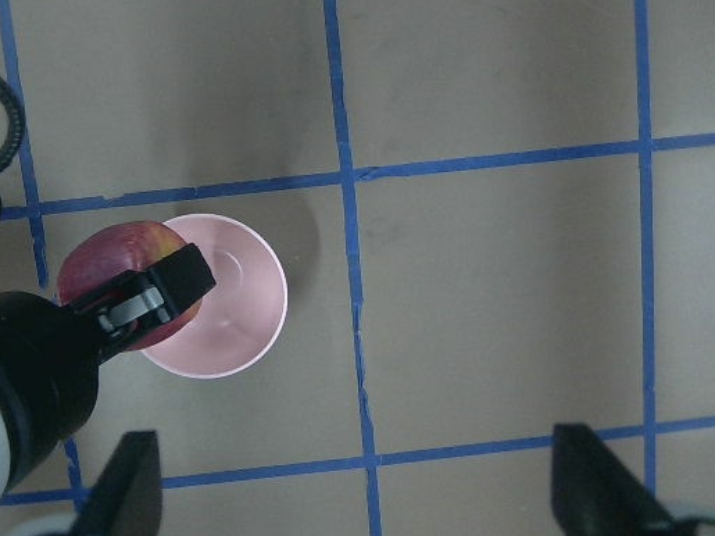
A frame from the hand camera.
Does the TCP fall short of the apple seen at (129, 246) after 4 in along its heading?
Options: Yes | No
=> Yes
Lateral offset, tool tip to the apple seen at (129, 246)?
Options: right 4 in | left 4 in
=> left 4 in
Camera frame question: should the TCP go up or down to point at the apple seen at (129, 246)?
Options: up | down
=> up
